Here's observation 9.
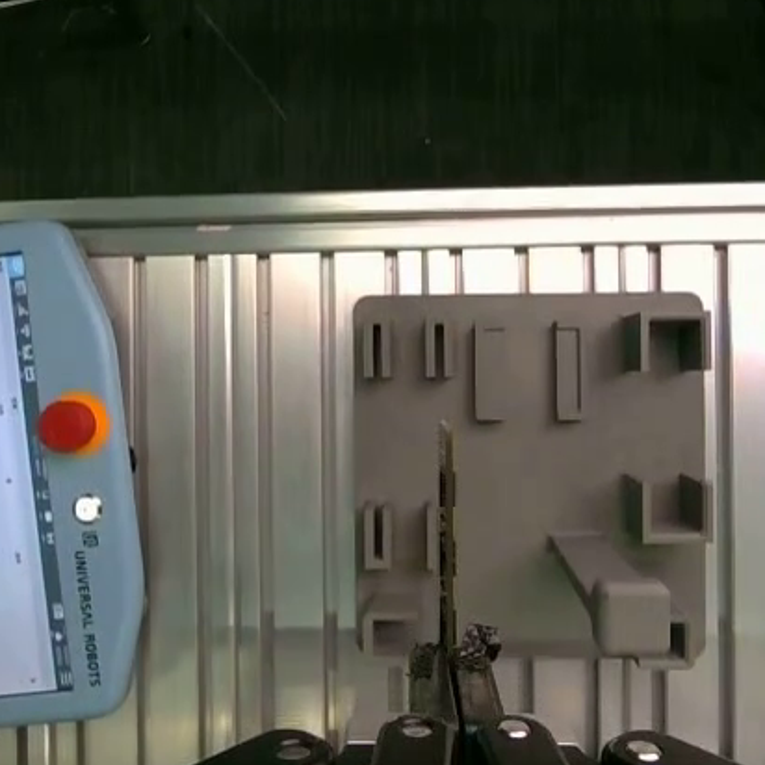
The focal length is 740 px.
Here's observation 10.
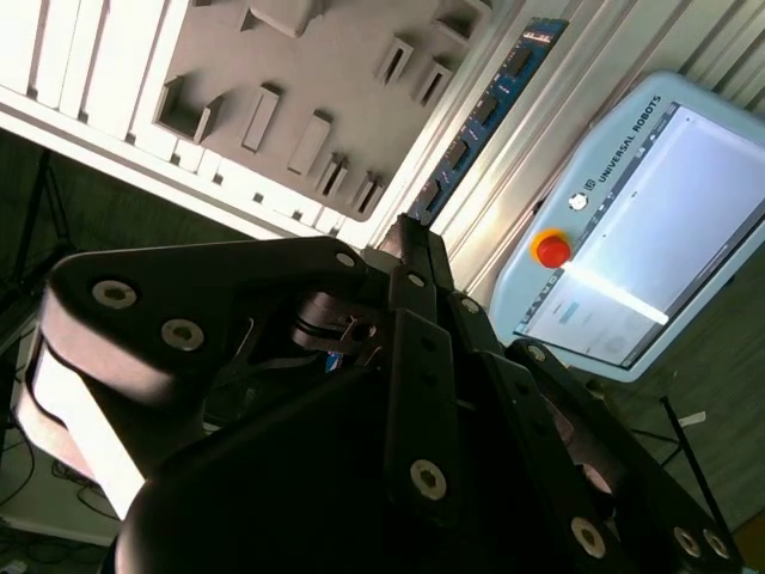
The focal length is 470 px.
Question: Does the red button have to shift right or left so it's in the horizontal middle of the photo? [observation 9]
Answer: right

